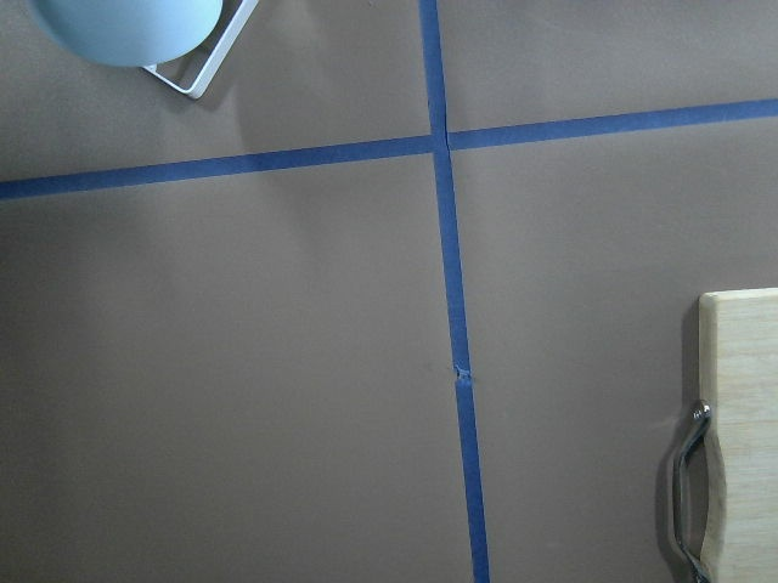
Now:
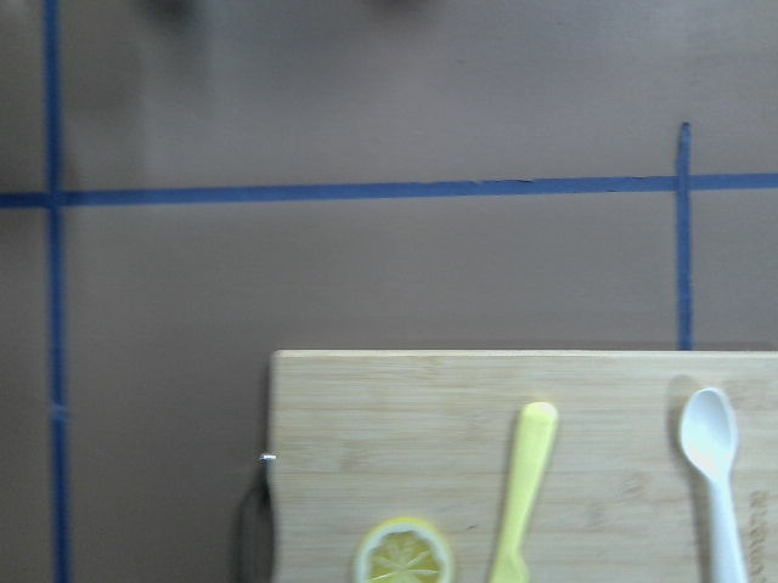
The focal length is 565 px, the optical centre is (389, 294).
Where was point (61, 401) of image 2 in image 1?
[466, 365]
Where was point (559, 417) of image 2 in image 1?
out of view
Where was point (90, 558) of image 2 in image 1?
[506, 527]
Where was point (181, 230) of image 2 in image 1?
[586, 165]
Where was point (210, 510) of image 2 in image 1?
[632, 469]
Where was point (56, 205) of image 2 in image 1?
[442, 149]
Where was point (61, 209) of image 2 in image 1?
[448, 153]
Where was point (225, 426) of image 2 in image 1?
[645, 379]
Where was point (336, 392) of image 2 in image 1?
out of view
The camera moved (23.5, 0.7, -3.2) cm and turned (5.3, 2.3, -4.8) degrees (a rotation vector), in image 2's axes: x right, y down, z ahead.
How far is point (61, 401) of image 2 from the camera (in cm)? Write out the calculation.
In image 1: (466, 365)
Lens distortion: small
With the camera's turn undone = (466, 365) rotated by (-5.3, -2.3, 4.8) degrees = (436, 424)
Disparity in x = 436 − 61 = 375 px
Pixels from centre = 436 − 389 = 47 px
Depth = (focal length × move right − pixels from centre × move ahead) / disparity = (565 × 23.5 − 47 × (-3.2)) / 375 = (13277.5 − (-150.4)) / 375 = 13427.9 / 375 = 35.8 cm
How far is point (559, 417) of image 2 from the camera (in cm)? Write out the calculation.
In image 1: out of view, so can't triangulate
Estimated depth ≈ 35.1 cm
